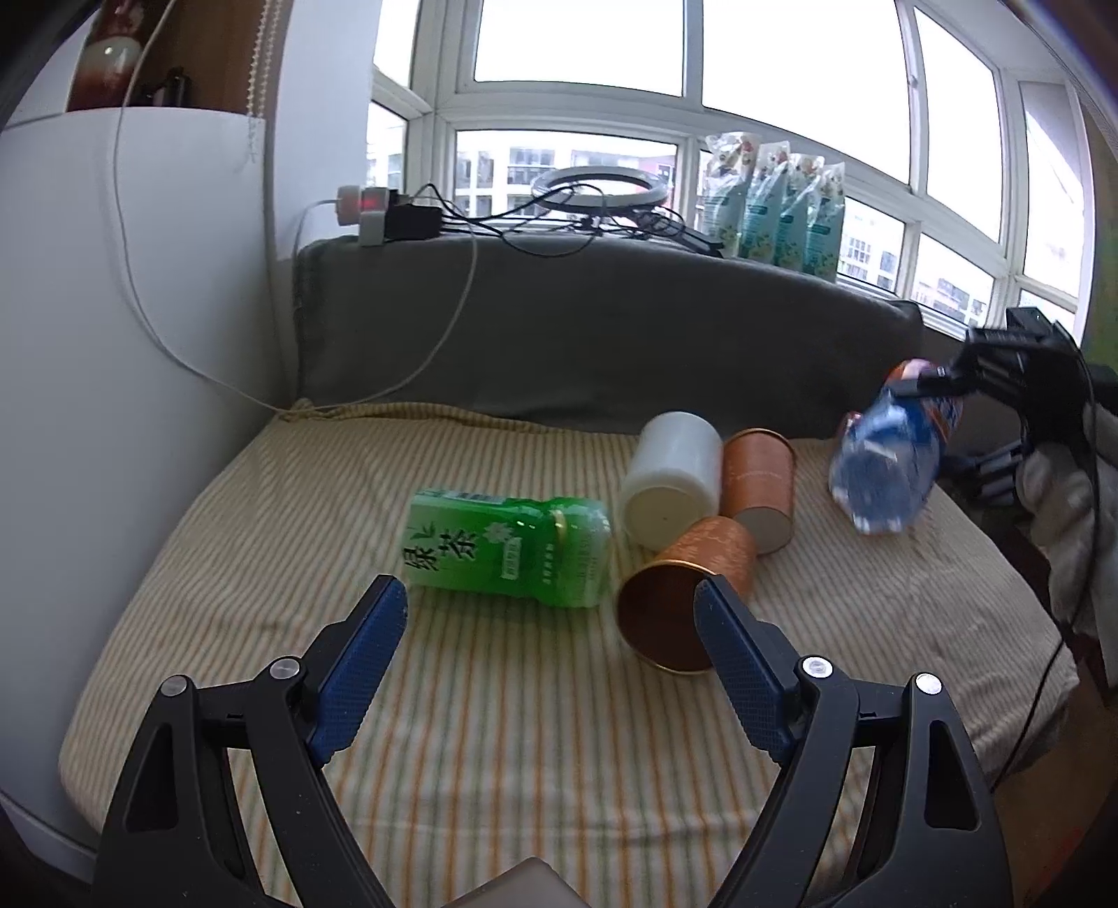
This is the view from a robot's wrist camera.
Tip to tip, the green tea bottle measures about 11.5 cm.
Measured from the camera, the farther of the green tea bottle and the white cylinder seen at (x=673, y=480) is the white cylinder.
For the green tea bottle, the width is 5.6 cm.
